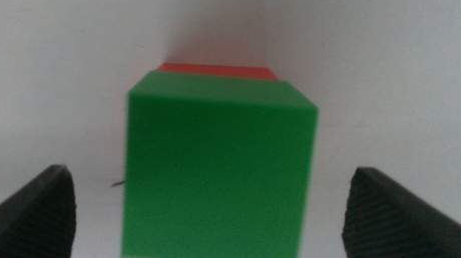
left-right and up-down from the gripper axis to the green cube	0.4 cm right / 0.9 cm up.
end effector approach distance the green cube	2.3 cm.
